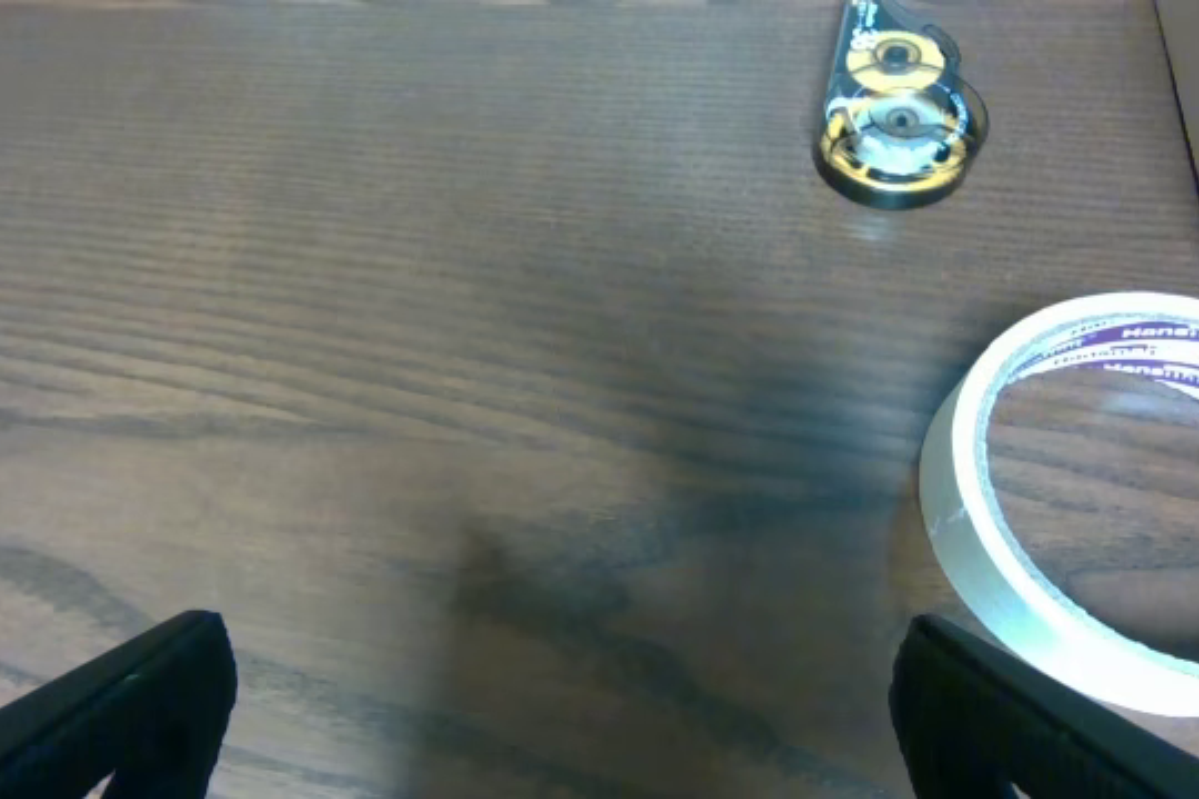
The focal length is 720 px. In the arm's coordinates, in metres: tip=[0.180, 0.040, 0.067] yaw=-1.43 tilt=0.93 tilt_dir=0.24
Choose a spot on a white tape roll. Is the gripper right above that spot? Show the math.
White tape roll: pixel (1175, 340)
Spot straight below the gripper: (595, 700)
Error right in the picture ≈ 0.139 m
Error up in the picture ≈ 0.076 m
Picture right, in the arm's axes = (cos(yaw), sin(yaw)) = (cos(-1.43), sin(-1.43)) = (0.140, -0.990)
Picture up, in the arm's axes = (-sin(yaw), cos(yaw)) = (0.990, 0.140)
Move = error right × picture right + error up × picture up = 0.139 × (0.140, -0.990) + 0.076 × (0.990, 0.140) = (0.095, -0.127) m
Target = tip + move = (0.180, 0.040) + (0.095, -0.127) = (0.275, -0.087) m
Length of the move = √(0.095² + (-0.127)²) = 0.159 m
Lined up (within 0.02 m)? 0.159 ≥ 0.02, so no
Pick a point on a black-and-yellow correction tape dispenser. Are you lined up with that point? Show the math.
Black-and-yellow correction tape dispenser: pixel (902, 112)
Spot straight below the gripper: (595, 700)
Error right in the picture ≈ 0.095 m
Error up in the picture ≈ 0.160 m
Picture right, in the arm's axes = (cos(yaw), sin(yaw)) = (cos(-1.43), sin(-1.43)) = (0.140, -0.990)
Picture up, in the arm's axes = (-sin(yaw), cos(yaw)) = (0.990, 0.140)
Move = error right × picture right + error up × picture up = 0.095 × (0.140, -0.990) + 0.160 × (0.990, 0.140) = (0.172, -0.072) m
Target = tip + move = (0.180, 0.040) + (0.172, -0.072) = (0.352, -0.032) m
Length of the move = √(0.172² + (-0.072)²) = 0.186 m
Lined up (within 0.02 m)? 0.186 ≥ 0.02, so no
